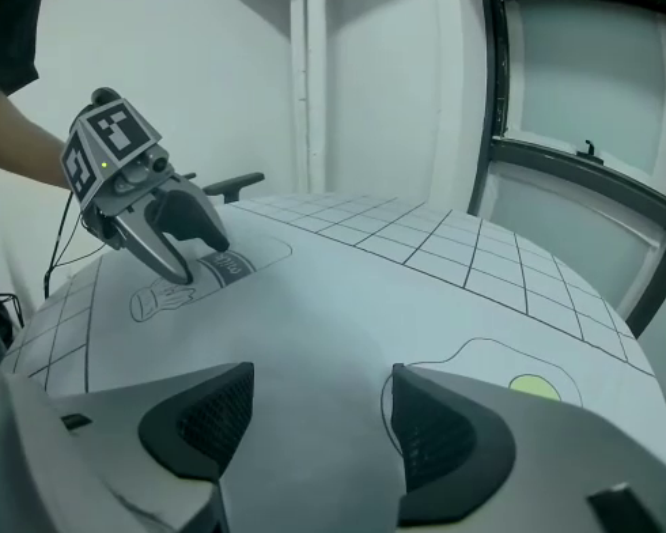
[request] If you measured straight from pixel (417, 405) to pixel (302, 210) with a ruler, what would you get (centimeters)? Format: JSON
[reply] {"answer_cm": 38.1}
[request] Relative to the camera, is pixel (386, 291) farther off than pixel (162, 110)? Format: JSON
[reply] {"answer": false}
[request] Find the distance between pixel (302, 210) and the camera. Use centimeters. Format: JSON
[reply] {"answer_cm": 39.7}
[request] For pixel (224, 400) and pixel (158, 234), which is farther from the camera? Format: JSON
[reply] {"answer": "pixel (158, 234)"}
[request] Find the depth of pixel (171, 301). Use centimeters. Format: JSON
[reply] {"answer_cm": 16.8}
